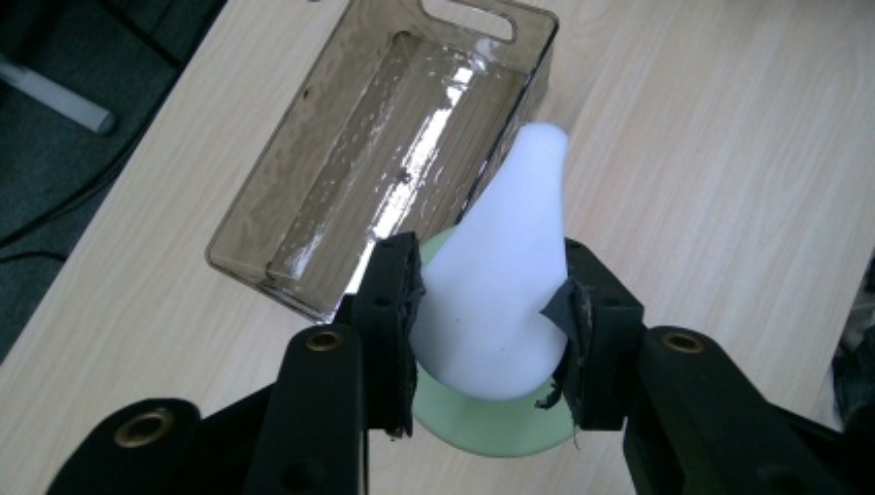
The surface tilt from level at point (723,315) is 0°.
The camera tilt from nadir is 15°.
